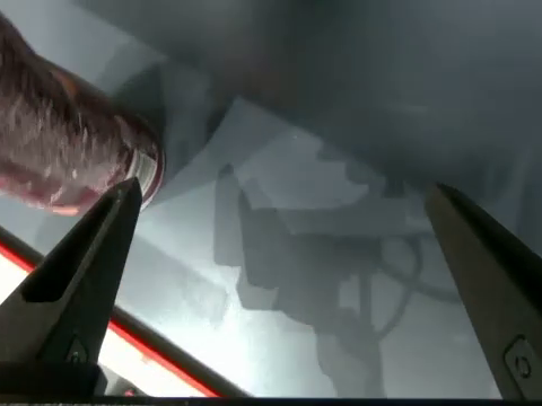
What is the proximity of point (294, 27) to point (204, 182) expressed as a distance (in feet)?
0.39

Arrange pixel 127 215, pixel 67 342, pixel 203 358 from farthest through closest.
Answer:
pixel 203 358
pixel 127 215
pixel 67 342

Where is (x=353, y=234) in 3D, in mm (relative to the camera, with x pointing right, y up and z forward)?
(48, -18, 219)

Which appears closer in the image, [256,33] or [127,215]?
[127,215]

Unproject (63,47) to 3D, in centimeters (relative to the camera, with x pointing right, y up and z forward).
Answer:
(-13.7, 10.3, 23.7)

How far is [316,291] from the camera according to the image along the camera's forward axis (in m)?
0.21

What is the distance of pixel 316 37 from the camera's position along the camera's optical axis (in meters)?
0.24

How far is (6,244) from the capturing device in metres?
0.21

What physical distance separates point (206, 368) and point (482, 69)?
0.821 ft

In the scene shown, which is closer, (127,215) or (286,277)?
(127,215)

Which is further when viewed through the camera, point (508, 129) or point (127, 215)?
point (508, 129)

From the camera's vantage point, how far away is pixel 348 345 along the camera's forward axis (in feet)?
0.68

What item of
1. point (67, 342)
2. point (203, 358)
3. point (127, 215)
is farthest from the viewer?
point (203, 358)

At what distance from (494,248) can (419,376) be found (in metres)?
0.14

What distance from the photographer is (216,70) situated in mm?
235

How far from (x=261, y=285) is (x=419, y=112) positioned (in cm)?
14.5

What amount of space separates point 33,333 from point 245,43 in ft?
0.71

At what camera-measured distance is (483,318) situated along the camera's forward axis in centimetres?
9.5

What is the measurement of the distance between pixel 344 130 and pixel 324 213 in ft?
0.18

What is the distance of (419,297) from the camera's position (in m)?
0.21

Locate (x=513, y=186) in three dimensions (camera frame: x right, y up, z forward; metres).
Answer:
(0.145, 0.010, 0.225)

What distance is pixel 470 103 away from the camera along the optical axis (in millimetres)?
234

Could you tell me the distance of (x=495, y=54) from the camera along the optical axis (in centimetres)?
24.0
